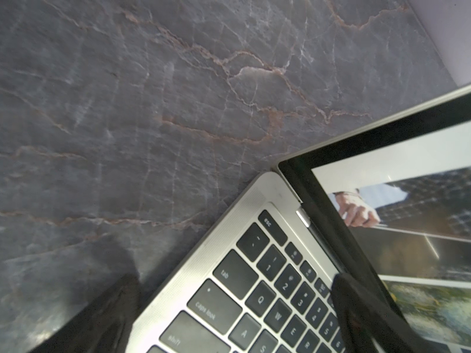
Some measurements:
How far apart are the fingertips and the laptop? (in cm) Approximately 2.3 centimeters.
